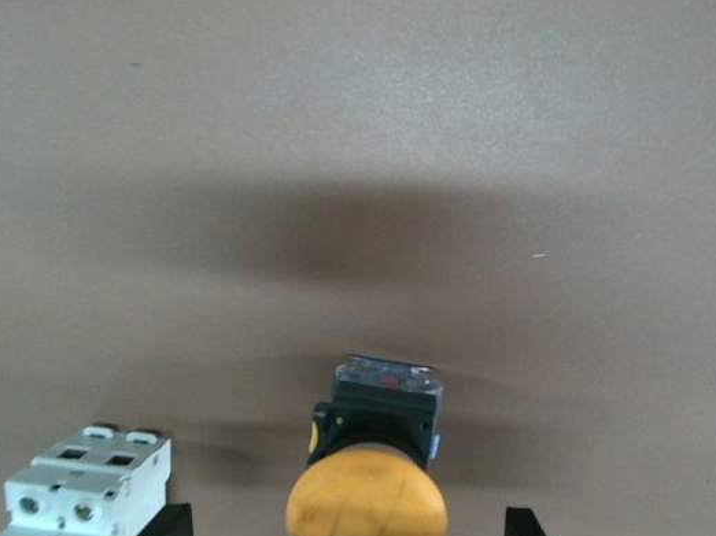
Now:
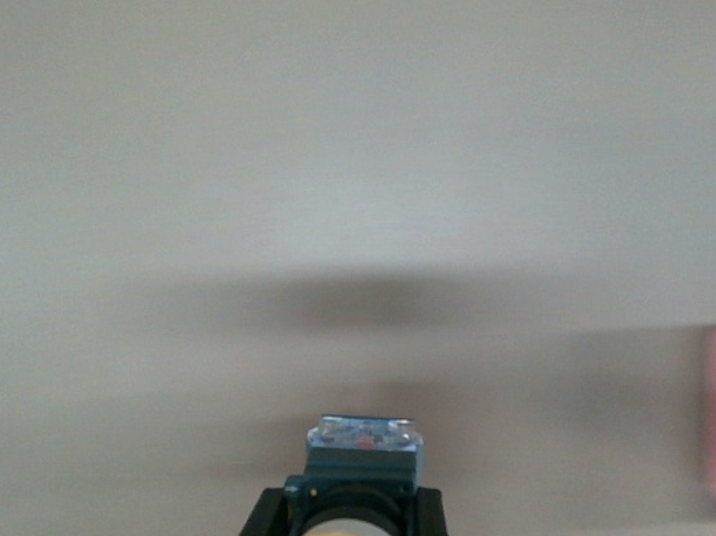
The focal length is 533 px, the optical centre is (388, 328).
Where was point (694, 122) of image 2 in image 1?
out of view
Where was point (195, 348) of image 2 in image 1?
[527, 50]
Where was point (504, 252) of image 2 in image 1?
out of view
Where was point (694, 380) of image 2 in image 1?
out of view
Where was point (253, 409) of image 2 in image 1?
[595, 170]
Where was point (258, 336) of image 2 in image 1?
[637, 43]
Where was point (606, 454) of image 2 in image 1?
out of view
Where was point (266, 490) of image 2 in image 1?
on the gripper
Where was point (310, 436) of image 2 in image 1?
moved
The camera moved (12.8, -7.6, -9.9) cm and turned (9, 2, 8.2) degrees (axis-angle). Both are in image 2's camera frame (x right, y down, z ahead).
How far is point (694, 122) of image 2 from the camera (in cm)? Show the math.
Same point in image 1: out of view, so can't triangulate
Estimated depth ≈ 26.9 cm
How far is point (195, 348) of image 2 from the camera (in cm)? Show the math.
Same point in image 1: (527, 50)
Lens distortion: small
Without the rotation = (527, 50) rotated by (-9, -2, -8.2) degrees = (467, 136)
Disparity in x = 467 − 195 = 272 px
Pixels from centre = 467 − 388 = 79 px
Depth = (focal length × move right − pixels from centre × move ahead) ÷ disparity = (533 × 12.8 − 79 × (-9.9)) ÷ 272 = (6822.4 − (-782.1)) ÷ 272 = 7604.5 ÷ 272 = 28.0 cm
